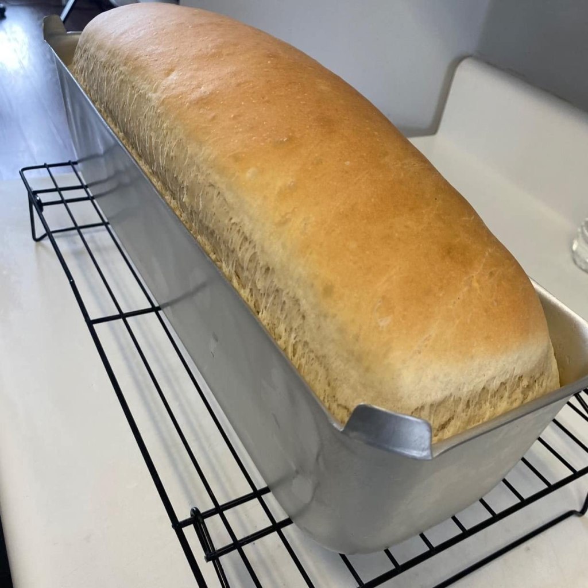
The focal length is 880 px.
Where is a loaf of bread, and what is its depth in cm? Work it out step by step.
Pixel: (322, 219)
Opposite edges: (103, 14), (519, 402)
Size in the image = √((519 - 103)² + (402 - 14)²) = 569 px
Real size ≈ 30.0 cm
Depth = focal length × real size / size in the image = 880 × 30.0 / 569 = 46.4 cm
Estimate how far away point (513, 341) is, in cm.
42.3
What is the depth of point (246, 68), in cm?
55.5
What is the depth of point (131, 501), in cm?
49.6
